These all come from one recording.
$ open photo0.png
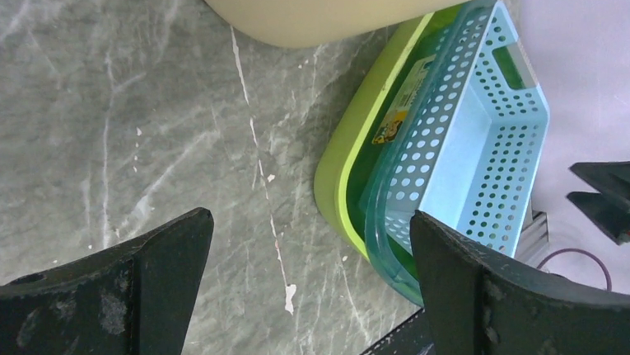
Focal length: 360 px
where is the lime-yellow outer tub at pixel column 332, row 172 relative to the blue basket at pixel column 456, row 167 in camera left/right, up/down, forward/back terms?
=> 18.1 centimetres left, 0.8 centimetres down and 17.2 centimetres back
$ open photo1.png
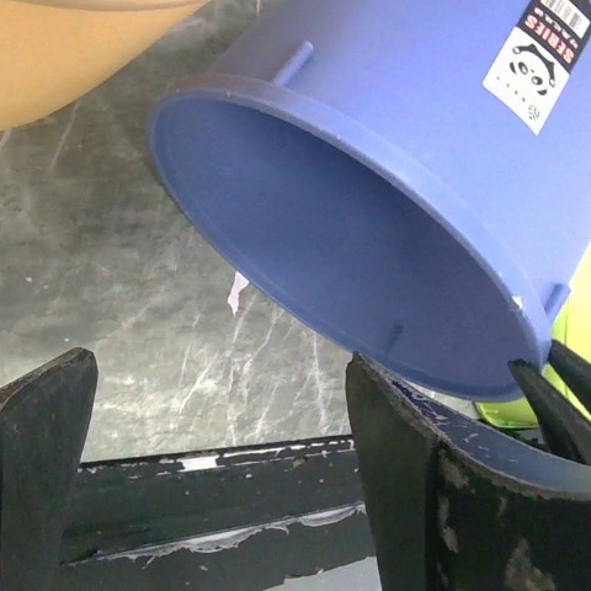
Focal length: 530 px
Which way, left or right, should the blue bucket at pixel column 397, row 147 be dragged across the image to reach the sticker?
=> right
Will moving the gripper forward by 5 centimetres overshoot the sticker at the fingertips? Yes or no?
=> no
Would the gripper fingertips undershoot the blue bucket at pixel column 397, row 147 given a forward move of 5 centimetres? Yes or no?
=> yes
